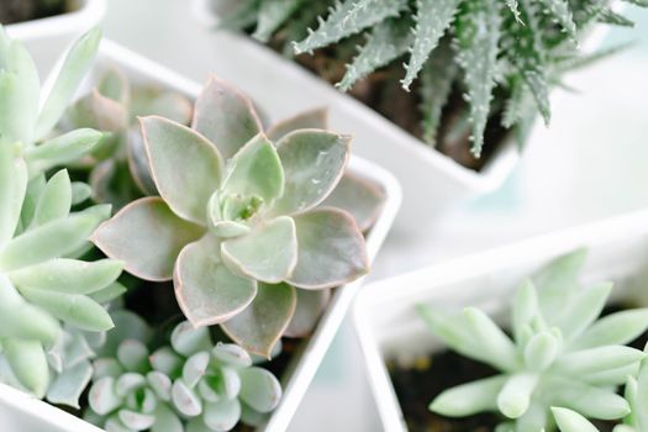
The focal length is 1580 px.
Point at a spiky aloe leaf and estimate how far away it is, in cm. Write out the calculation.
Location: (436, 89)
Endpoints: (427, 142), (443, 43)
Size in pixels = √((443 - 427)² + (142 - 43)²) = 100 px
Actual size ≈ 3.8 cm
Distance = focal length · actual size / size in pixels = 1580 · 3.8 / 100 = 60.0 cm
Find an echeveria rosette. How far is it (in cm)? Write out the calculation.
Location: (240, 219)
Endpoints: (141, 120), (328, 288)
Size in pixels = √((328 - 141)² + (288 - 120)²) = 251 px
Actual size ≈ 8.0 cm
Distance = focal length · actual size / size in pixels = 1580 · 8.0 / 251 = 50.4 cm
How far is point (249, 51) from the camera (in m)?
0.620
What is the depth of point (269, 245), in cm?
49.4
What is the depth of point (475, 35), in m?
0.556
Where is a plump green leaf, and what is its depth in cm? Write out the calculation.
Location: (68, 80)
Endpoints: (36, 138), (96, 27)
Size in pixels = √((96 - 36)² + (138 - 27)²) = 126 px
Actual size ≈ 4.0 cm
Distance = focal length · actual size / size in pixels = 1580 · 4.0 / 126 = 50.2 cm
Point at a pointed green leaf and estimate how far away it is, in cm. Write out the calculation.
Location: (146, 238)
Endpoints: (93, 237), (199, 237)
Size in pixels = 199 - 93 = 106 px
Actual size ≈ 3.4 cm
Distance = focal length · actual size / size in pixels = 1580 · 3.4 / 106 = 50.7 cm
